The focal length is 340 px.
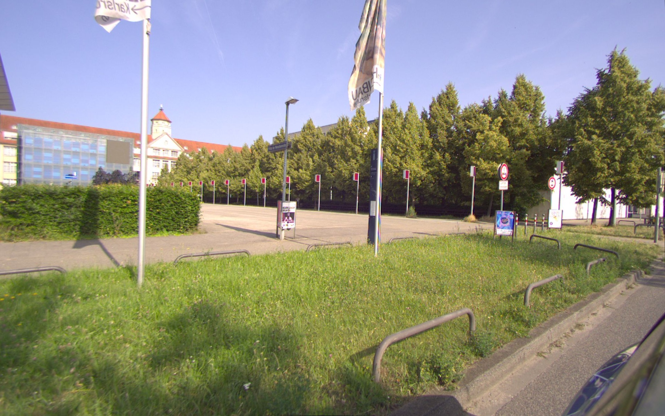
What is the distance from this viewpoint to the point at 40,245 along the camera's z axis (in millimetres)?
8585

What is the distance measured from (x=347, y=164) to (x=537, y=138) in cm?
1768

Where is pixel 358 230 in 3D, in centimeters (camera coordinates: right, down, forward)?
(133, 112, 1507)

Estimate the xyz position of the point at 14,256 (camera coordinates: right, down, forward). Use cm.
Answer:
(-665, 106, 728)

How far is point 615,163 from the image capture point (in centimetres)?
2080

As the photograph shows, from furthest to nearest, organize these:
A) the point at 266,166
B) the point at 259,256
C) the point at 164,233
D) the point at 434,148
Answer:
the point at 266,166 > the point at 434,148 > the point at 164,233 > the point at 259,256

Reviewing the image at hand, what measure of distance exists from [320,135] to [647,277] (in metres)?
48.1

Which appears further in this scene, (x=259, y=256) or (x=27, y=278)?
(x=259, y=256)

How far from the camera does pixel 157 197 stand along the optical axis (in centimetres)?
1105

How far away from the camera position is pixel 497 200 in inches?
1283

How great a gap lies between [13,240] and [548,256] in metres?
13.9

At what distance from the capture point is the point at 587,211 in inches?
1744

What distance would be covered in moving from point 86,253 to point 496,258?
9.63 meters

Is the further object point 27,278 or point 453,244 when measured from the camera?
point 453,244

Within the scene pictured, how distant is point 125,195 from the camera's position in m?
10.5

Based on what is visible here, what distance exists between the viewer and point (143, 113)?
483 centimetres

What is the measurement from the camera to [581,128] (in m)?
21.4

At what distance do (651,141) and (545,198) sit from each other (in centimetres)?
1750

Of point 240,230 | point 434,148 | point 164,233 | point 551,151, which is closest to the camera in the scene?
point 164,233

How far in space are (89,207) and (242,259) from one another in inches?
238

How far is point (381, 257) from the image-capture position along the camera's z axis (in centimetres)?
763

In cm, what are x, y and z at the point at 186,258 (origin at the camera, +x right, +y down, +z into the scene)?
(-284, 104, 689)

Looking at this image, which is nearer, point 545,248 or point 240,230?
point 545,248
